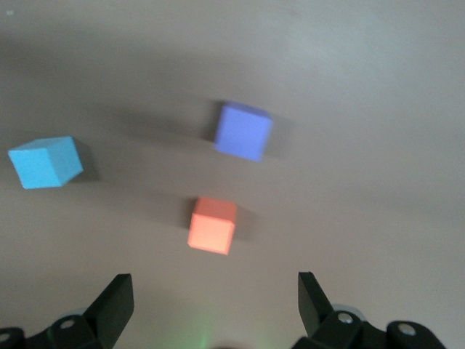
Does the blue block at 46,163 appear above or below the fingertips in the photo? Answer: above
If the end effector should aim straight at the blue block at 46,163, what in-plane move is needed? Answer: left: 25.6 centimeters; up: 5.0 centimeters
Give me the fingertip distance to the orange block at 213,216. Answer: roughly 26.8 centimeters
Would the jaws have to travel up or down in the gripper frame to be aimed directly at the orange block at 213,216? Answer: down
